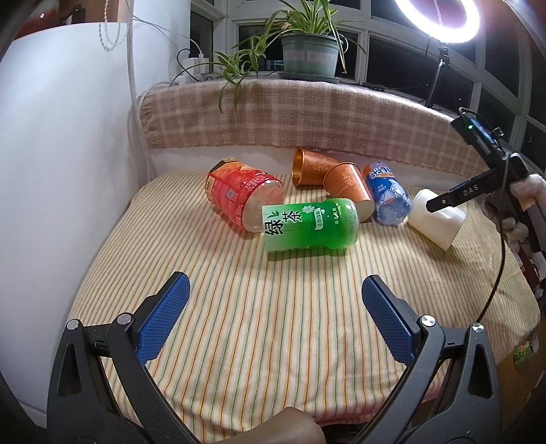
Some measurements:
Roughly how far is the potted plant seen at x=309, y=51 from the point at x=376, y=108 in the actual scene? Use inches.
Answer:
They're about 7.7 inches apart.
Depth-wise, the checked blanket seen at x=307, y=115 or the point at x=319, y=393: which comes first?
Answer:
The point at x=319, y=393.
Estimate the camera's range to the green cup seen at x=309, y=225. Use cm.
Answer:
It's about 24.3 centimeters away.
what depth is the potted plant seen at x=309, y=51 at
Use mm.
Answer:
About 349 millimeters from the camera.
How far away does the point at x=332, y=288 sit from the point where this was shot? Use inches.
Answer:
The depth is 9.1 inches.
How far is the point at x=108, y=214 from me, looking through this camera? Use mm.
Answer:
327 millimeters.
